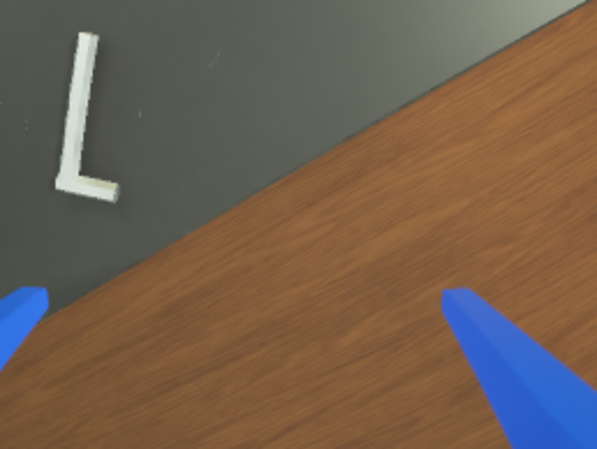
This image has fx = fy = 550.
Is the spot at (x=214, y=239) less than 87 centimetres away from where the picture was taken? Format: JSON Answer: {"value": false}
From where this photo was taken, how far away is the hex key seen at (x=77, y=126) (cm)? Format: JSON Answer: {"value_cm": 22.6}
Measure the straight-line distance from the spot at (x=274, y=128) to the hex key seen at (x=77, y=126). Answer in cm. Format: JSON Answer: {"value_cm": 8.7}
